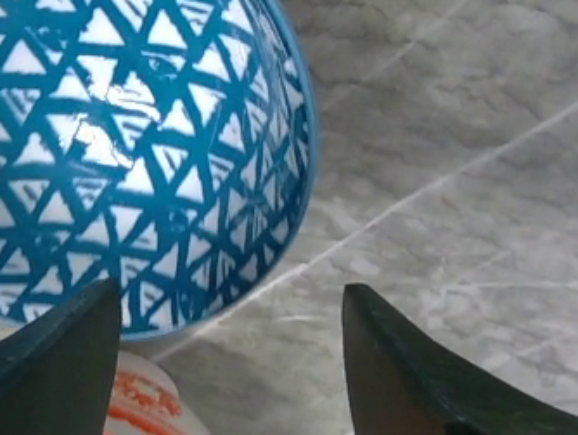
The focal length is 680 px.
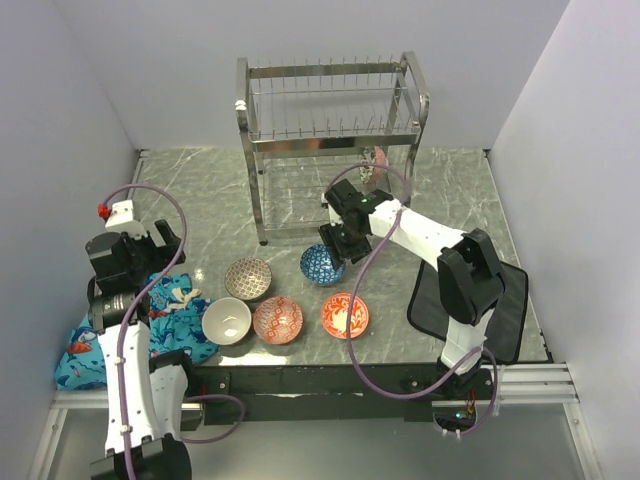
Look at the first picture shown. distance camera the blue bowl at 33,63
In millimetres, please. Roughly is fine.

178 millimeters.

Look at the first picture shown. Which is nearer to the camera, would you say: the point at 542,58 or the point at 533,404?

The point at 533,404, I think.

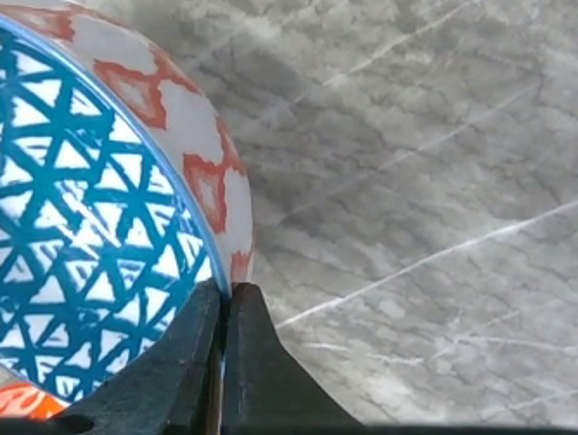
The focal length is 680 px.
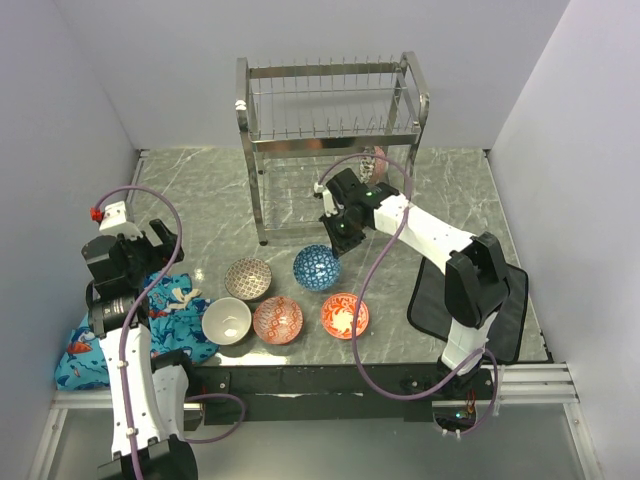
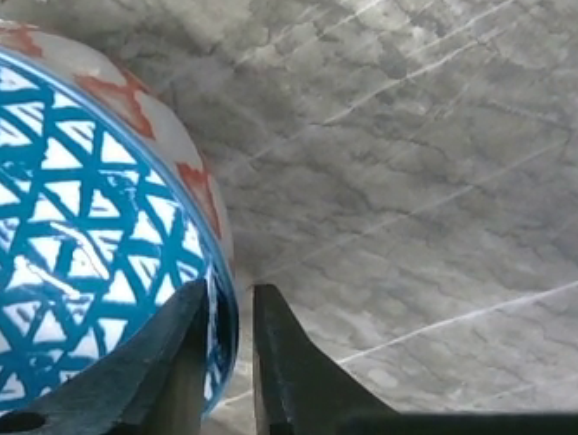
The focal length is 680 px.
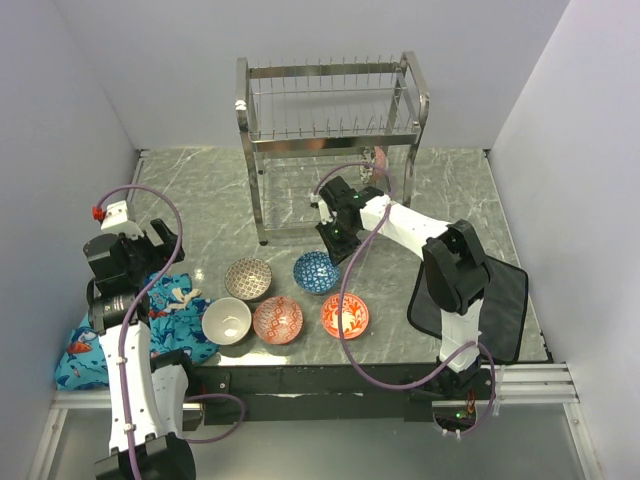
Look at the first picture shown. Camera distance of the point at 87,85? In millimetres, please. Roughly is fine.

Maybe 183 millimeters.

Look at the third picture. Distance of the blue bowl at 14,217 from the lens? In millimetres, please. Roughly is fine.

I'd estimate 197 millimeters.

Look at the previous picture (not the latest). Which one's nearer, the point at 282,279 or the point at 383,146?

The point at 383,146 is closer to the camera.

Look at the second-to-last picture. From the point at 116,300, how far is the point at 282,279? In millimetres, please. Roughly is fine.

49 millimeters

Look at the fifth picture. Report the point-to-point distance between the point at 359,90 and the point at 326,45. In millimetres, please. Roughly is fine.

Around 14 millimeters.

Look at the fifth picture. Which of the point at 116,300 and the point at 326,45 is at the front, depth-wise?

The point at 326,45 is closest.

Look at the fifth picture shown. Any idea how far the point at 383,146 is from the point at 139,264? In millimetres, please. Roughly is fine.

I get 72 millimeters.

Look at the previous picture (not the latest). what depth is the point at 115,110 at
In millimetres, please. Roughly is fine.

I'd say 122 millimeters.

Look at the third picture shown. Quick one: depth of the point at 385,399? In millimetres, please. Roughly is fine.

Maybe 280 millimeters.

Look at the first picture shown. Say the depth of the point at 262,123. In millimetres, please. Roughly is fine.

164 millimeters.

